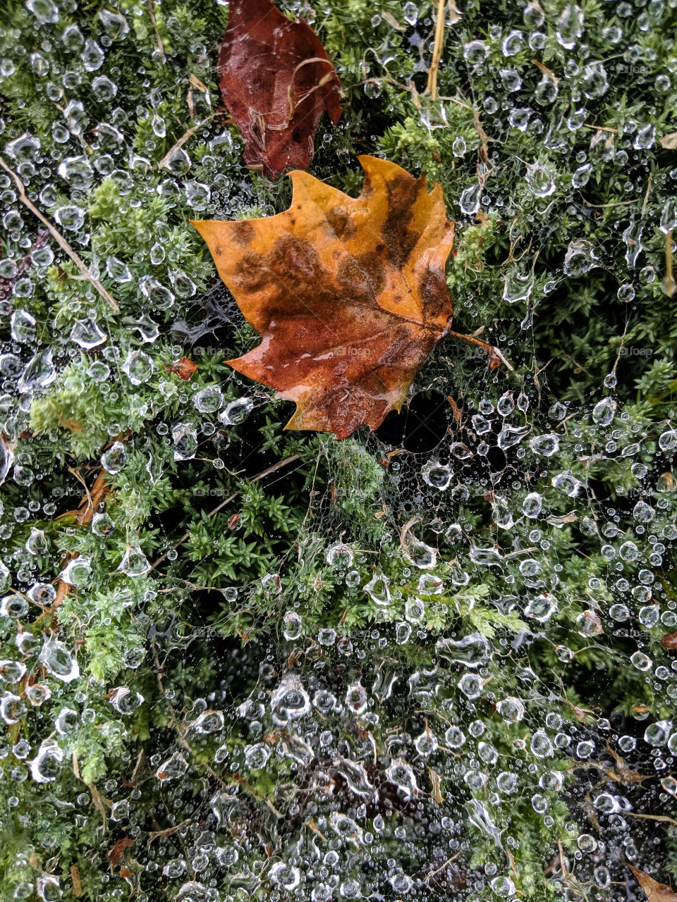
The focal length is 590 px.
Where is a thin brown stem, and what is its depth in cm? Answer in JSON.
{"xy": [228, 501], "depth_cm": 16.2}
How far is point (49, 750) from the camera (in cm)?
14.9
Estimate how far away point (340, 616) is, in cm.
16.2
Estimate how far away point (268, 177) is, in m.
0.153
